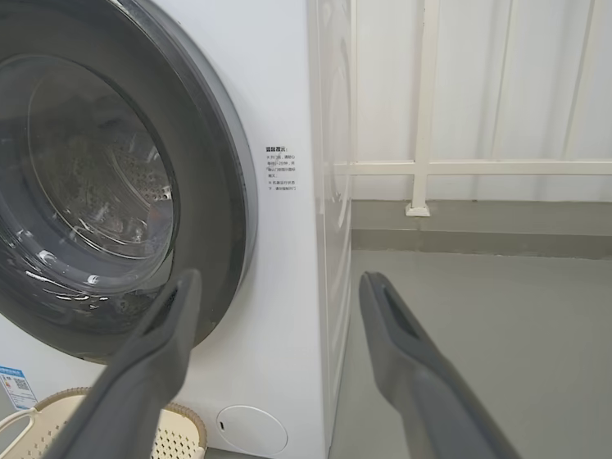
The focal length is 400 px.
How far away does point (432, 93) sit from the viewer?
1.053 metres

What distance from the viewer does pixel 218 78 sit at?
36.7 centimetres

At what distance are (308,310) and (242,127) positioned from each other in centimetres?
21.7

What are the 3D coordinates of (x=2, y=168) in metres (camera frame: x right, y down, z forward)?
(-0.405, -0.081, 0.494)

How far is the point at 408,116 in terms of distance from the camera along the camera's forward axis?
114.6 cm

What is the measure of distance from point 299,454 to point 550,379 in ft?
1.560

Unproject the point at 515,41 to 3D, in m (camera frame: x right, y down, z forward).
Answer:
(0.536, -0.482, 1.051)

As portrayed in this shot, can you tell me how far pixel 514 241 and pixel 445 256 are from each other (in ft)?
0.595

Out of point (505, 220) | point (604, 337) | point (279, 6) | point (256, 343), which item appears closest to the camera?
point (279, 6)

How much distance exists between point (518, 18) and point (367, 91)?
1.321ft

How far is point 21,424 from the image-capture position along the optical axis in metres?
0.536

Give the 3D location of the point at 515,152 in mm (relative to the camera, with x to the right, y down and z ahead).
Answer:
(583, -214, 1165)

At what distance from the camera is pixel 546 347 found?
820mm

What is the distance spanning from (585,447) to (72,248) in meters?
0.794

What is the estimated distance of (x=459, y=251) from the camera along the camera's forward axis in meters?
1.175

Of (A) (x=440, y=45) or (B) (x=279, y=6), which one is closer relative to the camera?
(B) (x=279, y=6)

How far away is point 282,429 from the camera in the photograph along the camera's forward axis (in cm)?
55.2

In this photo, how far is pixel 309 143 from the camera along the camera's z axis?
1.261ft

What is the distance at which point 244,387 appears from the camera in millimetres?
532

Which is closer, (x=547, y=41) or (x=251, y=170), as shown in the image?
(x=251, y=170)

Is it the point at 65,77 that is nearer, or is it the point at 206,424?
the point at 65,77

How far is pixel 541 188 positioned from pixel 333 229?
3.309ft

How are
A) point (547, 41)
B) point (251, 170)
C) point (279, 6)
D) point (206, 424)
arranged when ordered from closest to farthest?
point (279, 6) < point (251, 170) < point (206, 424) < point (547, 41)
